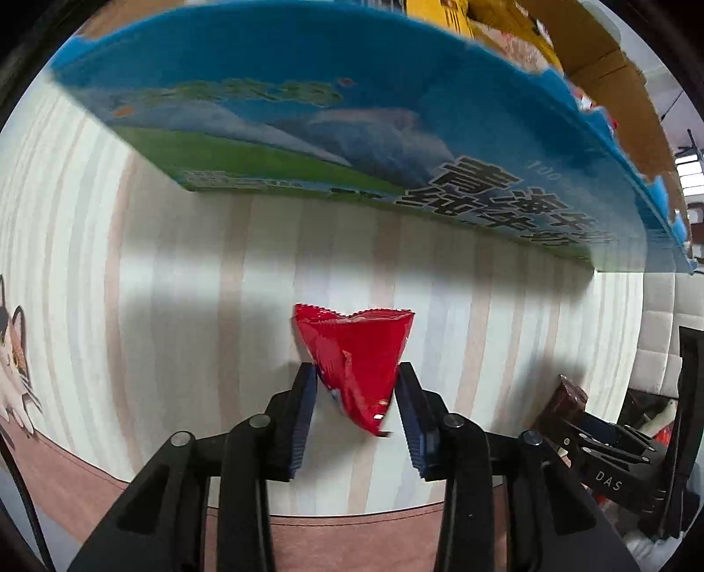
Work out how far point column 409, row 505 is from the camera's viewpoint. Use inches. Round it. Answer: 6 in
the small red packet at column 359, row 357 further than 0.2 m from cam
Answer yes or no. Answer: no
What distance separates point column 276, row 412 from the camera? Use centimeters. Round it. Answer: 8 cm
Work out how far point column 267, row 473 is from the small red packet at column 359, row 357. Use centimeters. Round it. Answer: 5 cm
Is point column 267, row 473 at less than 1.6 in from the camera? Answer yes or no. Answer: no
